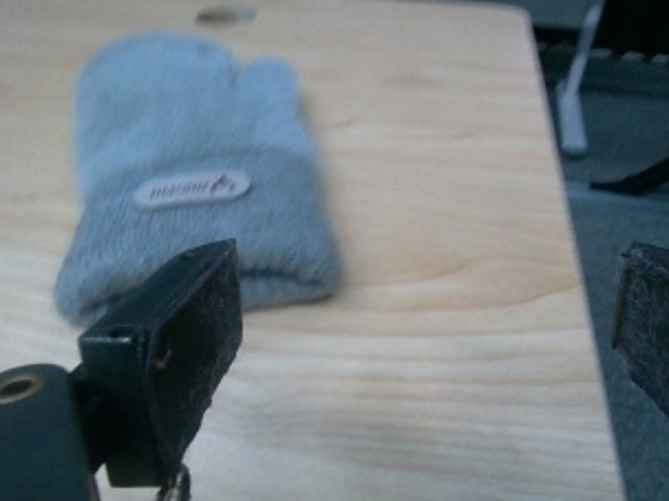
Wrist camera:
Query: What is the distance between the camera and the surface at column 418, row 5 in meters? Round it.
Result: 0.43
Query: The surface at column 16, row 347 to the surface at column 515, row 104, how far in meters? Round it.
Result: 0.27
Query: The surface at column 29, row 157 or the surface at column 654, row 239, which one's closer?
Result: surface at column 29, row 157
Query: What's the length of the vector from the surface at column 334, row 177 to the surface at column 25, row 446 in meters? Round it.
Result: 0.18
